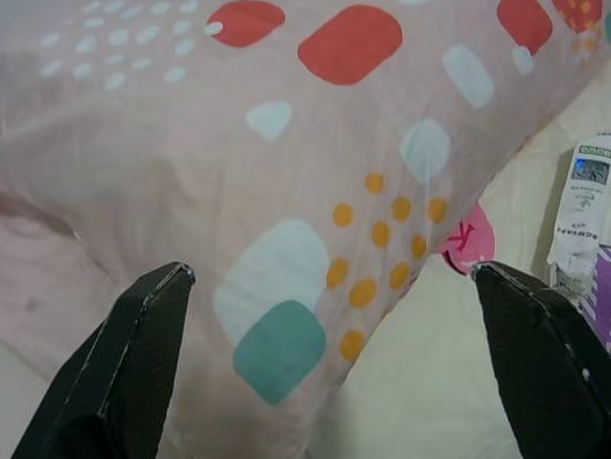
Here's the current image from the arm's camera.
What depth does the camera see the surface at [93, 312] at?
33.2 cm
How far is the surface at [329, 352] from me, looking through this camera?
26.2 cm
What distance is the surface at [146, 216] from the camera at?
27.3 cm
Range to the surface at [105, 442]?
6.9 cm
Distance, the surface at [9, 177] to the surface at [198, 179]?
16.7 cm
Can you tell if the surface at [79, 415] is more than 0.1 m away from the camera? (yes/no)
No
